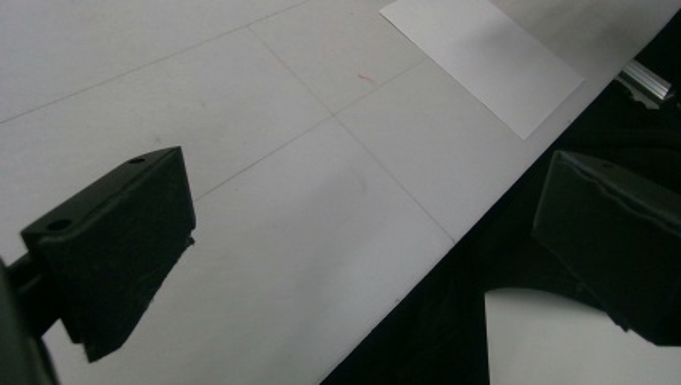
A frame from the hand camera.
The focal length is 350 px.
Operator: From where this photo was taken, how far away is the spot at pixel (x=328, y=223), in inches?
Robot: 7.5
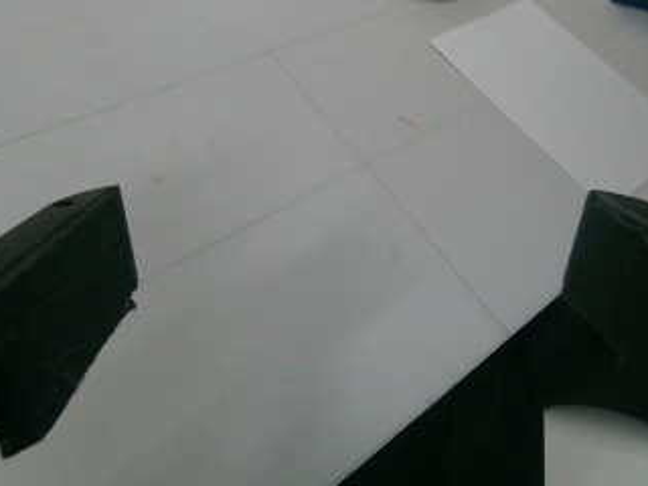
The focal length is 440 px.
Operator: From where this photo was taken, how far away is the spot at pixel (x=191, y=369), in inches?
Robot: 6.6
